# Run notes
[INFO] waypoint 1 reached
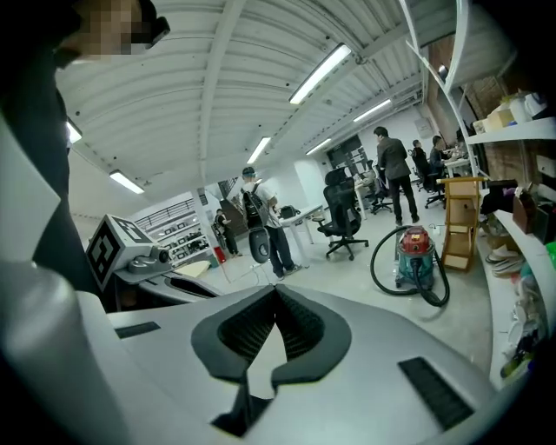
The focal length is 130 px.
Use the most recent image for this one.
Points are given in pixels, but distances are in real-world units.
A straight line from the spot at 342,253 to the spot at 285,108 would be 3.04 meters long.
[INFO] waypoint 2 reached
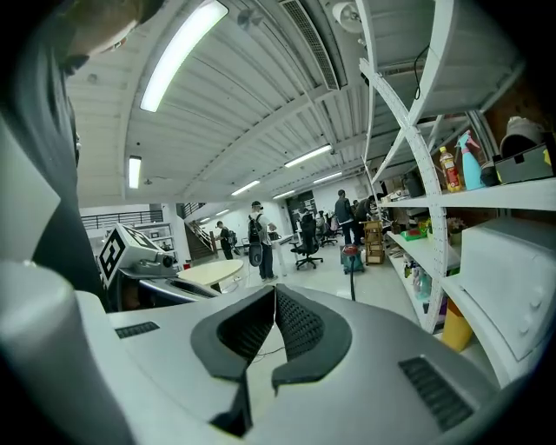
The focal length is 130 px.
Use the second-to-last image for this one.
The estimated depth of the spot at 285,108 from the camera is 2.32 meters.
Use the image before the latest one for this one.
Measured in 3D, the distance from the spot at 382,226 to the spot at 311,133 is 3.70 meters.
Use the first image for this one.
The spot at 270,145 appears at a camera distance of 3.69 meters.
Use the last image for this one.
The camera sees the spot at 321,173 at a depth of 4.95 meters.
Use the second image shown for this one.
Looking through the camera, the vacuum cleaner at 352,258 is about 1.93 meters away.
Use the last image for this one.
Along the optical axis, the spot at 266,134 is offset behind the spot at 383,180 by 0.54 meters.
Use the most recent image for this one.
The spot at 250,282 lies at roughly 2.62 meters from the camera.
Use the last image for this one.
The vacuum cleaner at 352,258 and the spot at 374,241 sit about 0.49 meters from each other.
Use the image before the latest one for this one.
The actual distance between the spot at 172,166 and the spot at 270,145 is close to 2.75 meters.
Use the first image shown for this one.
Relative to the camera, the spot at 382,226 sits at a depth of 2.00 meters.
